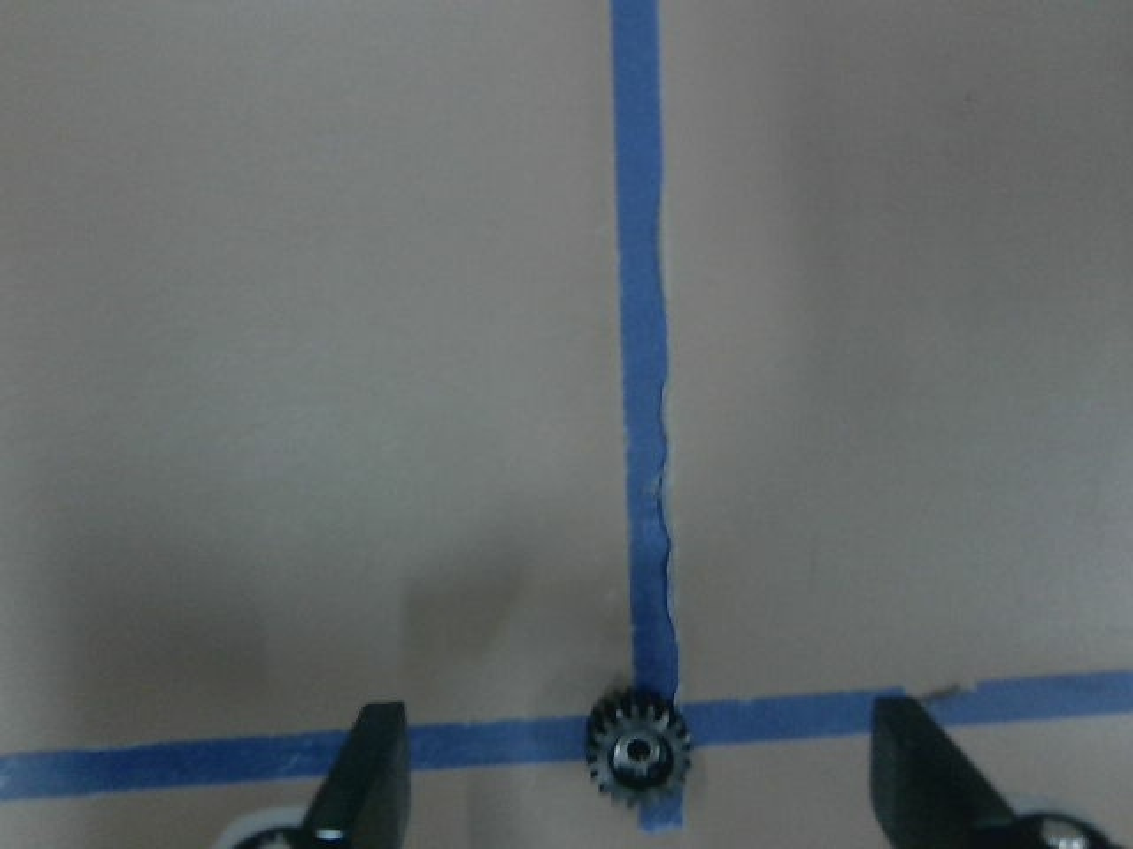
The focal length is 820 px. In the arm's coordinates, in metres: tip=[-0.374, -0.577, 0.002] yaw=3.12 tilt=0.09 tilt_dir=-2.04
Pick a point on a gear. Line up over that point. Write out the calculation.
Gear: at (639, 741)
Going straight down, the gripper lands at: (627, 695)
Offset right in the image ≈ 0.002 m
Offset up in the image ≈ -0.010 m
Image right, in the arm's axes = (cos(yaw), sin(yaw)) = (cos(3.12), sin(3.12)) = (-1.000, 0.022)
Image up, in the arm's axes = (-sin(yaw), cos(yaw)) = (-0.022, -1.000)
Move = offset right × image right + offset up × image up = 0.002 × (-1.000, 0.022) + (-0.010) × (-0.022, -1.000) = (-0.002, 0.010) m
Goal = tip + move = (-0.374, -0.577) + (-0.002, 0.010) = (-0.376, -0.567) m
Distance to move = √((-0.002)² + 0.010²) = 0.010 m
Lined up before moving (within 0.02 m)? 0.010 < 0.02, so yes
